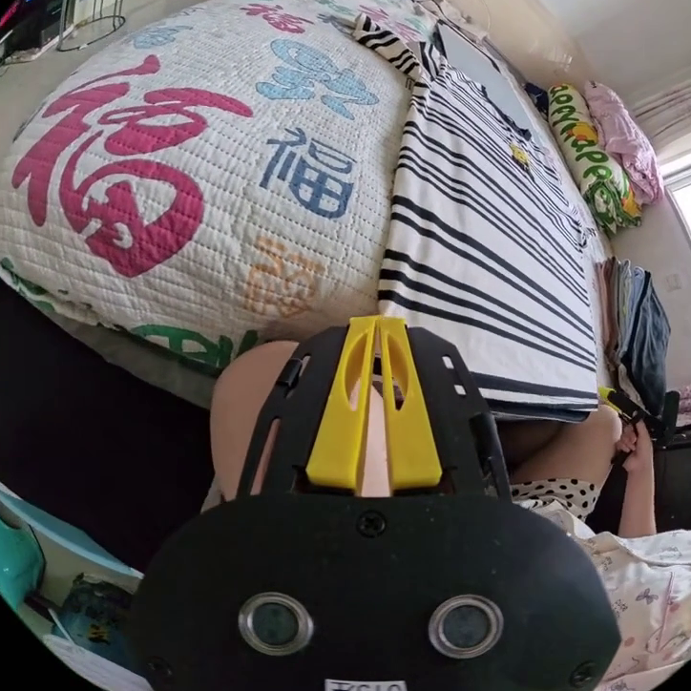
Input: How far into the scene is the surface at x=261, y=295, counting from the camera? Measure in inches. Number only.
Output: 12.8
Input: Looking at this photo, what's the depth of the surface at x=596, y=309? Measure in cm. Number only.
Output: 83.7
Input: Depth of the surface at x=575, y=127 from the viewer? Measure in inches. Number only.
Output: 50.4
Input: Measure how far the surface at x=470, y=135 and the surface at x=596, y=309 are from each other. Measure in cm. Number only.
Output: 94.3
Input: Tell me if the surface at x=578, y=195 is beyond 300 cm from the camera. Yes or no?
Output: no
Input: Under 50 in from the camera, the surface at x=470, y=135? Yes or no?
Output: yes
